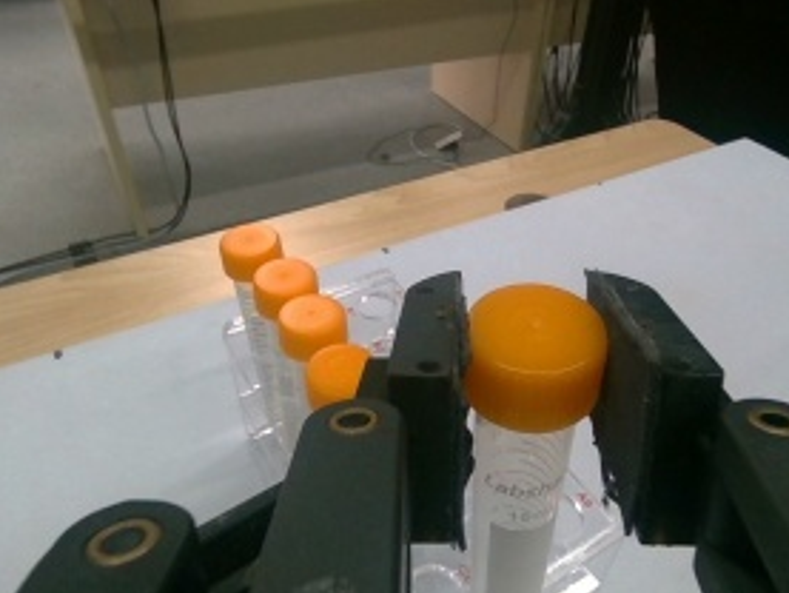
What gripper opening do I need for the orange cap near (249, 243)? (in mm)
roughly 21 mm
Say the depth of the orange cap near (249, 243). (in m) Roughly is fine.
roughly 0.21 m
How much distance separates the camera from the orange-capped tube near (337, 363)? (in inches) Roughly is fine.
roughly 7 in
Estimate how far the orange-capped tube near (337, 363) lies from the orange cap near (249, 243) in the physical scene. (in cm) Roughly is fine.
roughly 7 cm
